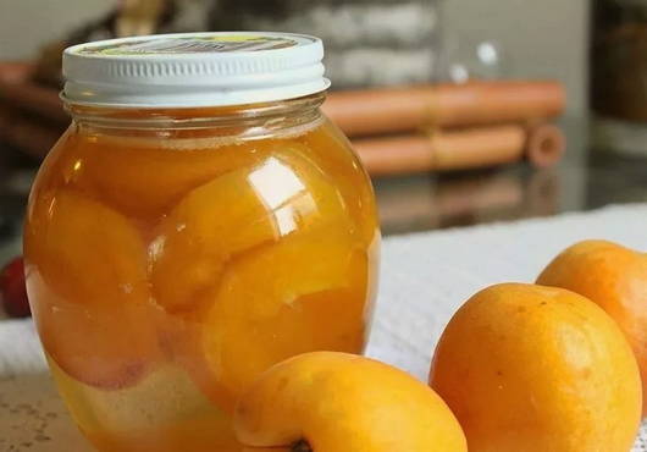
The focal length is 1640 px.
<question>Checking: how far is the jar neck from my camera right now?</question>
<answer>42.3 cm</answer>
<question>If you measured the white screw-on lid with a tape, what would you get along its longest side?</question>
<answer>6.6 cm</answer>
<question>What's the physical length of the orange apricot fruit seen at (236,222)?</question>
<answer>5.0 cm</answer>
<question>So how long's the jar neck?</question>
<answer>6.4 cm</answer>
